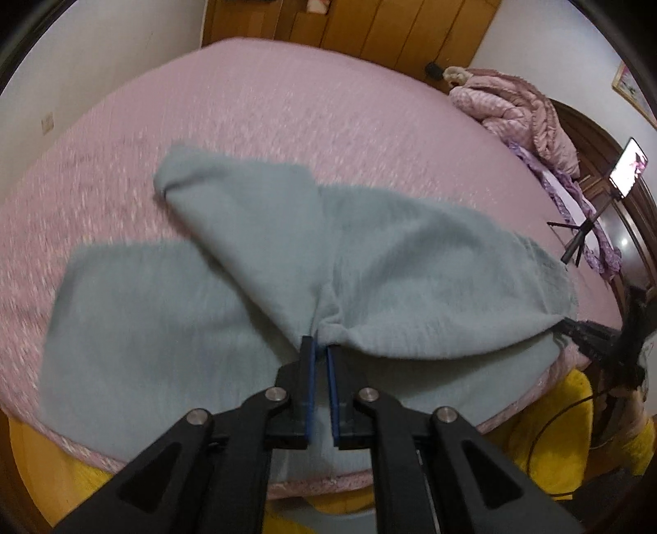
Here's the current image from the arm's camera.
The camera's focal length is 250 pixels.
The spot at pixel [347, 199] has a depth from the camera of 7.6in.
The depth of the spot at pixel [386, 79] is 29.1in.
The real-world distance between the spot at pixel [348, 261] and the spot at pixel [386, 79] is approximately 39.3in.
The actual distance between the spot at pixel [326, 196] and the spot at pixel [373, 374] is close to 5.3in.
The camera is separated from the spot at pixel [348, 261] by 6.3in.
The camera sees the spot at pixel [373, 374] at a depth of 5.4in.
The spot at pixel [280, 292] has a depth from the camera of 5.5in.
